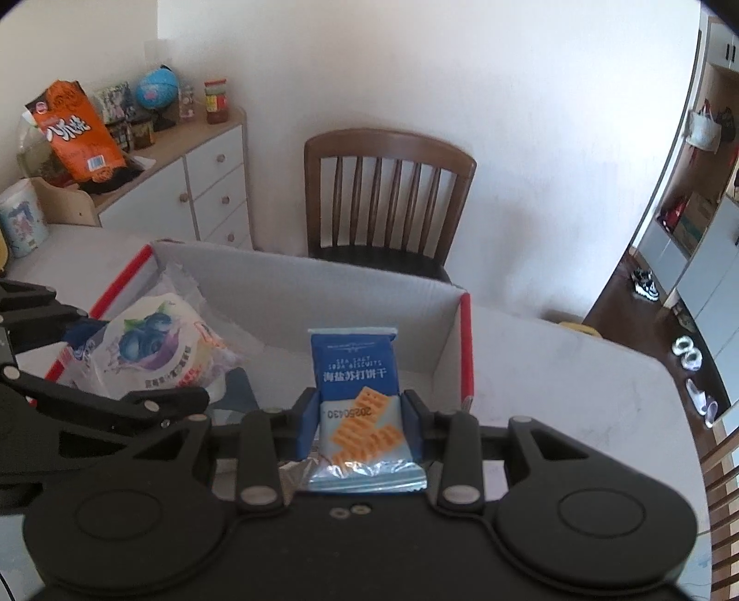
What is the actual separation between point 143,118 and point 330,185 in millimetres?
562

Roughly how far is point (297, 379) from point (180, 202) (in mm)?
646

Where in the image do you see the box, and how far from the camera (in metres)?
(324,295), 0.271 metres

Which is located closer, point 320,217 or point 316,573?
point 316,573

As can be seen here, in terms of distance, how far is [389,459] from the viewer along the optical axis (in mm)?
126

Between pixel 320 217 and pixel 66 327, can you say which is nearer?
pixel 66 327

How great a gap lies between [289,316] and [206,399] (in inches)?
5.66

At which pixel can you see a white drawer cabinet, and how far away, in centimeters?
(196, 190), 76.2 centimeters

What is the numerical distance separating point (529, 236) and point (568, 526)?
3.538 ft

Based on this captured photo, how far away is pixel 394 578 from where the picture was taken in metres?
0.038

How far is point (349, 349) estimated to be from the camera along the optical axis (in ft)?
0.529

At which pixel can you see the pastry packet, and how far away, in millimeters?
(158, 352), 143 millimeters

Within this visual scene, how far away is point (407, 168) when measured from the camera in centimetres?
87.7

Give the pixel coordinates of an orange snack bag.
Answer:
(79,130)

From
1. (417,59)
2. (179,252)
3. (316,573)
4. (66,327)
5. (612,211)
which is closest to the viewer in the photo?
(316,573)

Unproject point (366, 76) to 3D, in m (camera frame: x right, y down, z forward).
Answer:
(0.013, -0.624, 0.739)

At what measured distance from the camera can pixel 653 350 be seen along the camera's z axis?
1450 millimetres

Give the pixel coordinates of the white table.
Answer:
[578,383]

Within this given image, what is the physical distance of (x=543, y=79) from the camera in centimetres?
62.9

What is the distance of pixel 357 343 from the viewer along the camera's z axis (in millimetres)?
164

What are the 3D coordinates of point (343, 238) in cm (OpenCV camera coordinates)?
(-5.5, -23.5, 102.3)

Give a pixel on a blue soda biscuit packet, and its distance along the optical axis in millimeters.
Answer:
[357, 392], 146 millimeters

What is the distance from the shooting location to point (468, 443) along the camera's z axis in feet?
0.251
